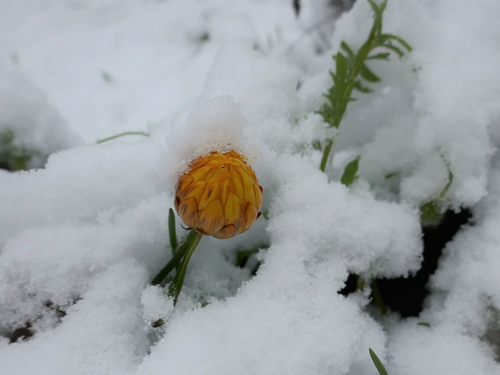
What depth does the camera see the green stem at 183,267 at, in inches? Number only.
5.2
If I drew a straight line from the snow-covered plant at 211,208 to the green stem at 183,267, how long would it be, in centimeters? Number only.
2.8
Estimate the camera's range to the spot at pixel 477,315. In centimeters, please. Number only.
14.9
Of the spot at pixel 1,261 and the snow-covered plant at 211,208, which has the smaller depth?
snow-covered plant at 211,208
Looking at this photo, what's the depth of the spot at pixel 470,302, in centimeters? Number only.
15.2
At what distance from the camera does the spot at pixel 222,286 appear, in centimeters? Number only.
14.8
